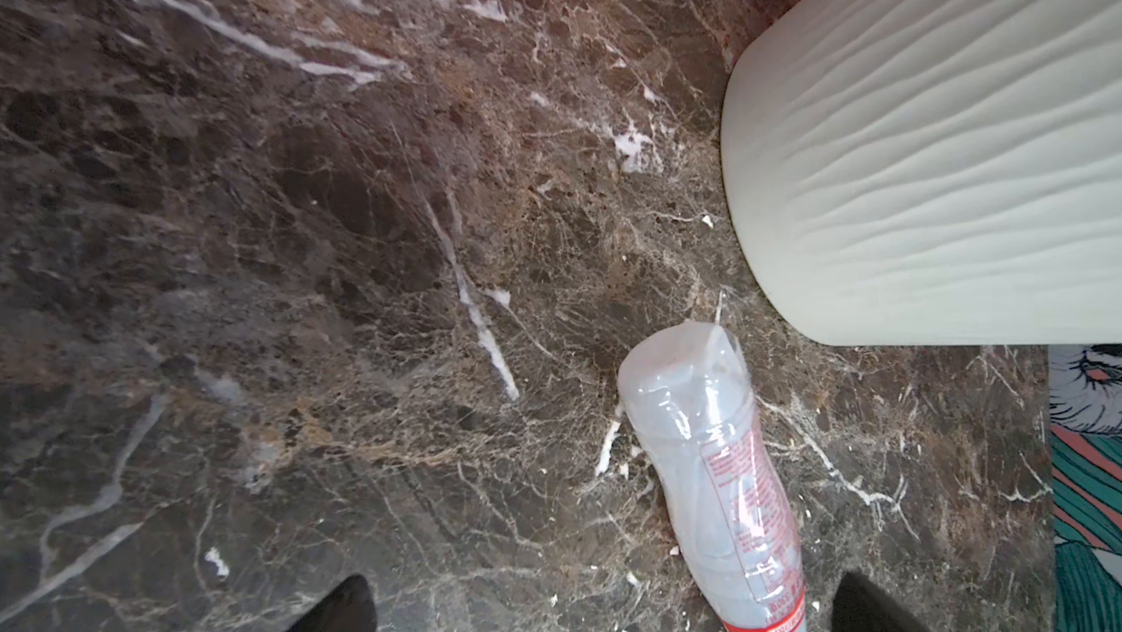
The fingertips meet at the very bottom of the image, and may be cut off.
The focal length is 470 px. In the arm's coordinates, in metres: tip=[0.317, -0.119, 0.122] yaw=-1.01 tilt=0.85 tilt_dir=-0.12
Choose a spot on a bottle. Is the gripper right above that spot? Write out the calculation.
Bottle: pixel (684, 382)
Spot straight below the gripper: (441, 512)
Gap right in the image: about 0.072 m
Gap up in the image: about 0.046 m
Image right, in the arm's axes = (cos(yaw), sin(yaw)) = (cos(-1.01), sin(-1.01)) = (0.532, -0.847)
Image up, in the arm's axes = (-sin(yaw), cos(yaw)) = (0.847, 0.532)
Move = gap right * image right + gap up * image up = 0.072 * (0.532, -0.847) + 0.046 * (0.847, 0.532) = (0.077, -0.037) m
Goal = tip + move = (0.317, -0.119) + (0.077, -0.037) = (0.394, -0.156) m
Length of the move = sqrt(0.077^2 + (-0.037)^2) = 0.085 m
Lined up (within 0.02 m)? 0.085 >= 0.02, so no
